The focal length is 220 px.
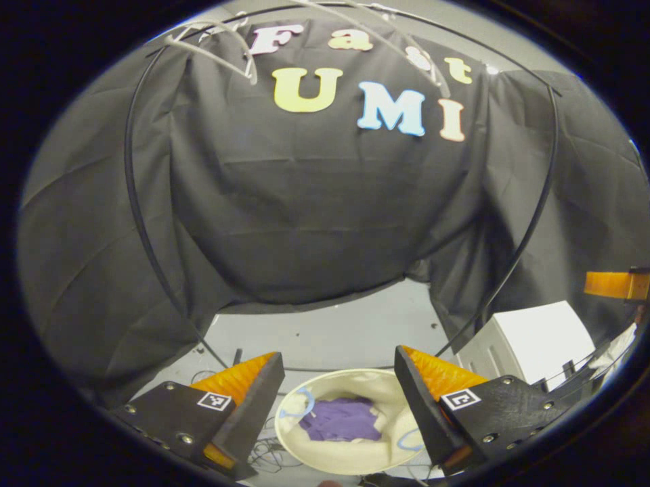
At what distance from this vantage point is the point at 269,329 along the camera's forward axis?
1.075m

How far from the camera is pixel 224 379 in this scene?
100 millimetres

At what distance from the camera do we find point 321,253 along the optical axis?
1.131 metres

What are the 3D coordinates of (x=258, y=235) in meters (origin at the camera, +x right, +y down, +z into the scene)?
(-0.338, -0.045, 1.070)

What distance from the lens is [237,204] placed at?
3.363ft

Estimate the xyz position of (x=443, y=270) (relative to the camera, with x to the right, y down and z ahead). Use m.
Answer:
(0.731, 0.187, 1.188)

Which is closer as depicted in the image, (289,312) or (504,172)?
(504,172)

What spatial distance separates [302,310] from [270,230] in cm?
56.0

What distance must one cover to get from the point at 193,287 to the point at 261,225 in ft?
1.895

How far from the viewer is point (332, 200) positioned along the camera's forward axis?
3.287 ft

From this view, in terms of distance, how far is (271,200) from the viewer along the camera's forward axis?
99.6cm

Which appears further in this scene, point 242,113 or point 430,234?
point 430,234

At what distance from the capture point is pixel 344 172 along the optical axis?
941 mm

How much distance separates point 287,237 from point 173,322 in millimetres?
807

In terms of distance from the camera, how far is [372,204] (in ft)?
3.319

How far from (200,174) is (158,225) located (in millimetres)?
356

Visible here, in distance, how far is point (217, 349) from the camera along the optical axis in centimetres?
92.0

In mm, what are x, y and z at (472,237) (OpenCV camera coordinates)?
(848, -44, 1032)

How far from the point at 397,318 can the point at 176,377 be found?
1284mm

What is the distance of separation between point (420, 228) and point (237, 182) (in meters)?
0.998
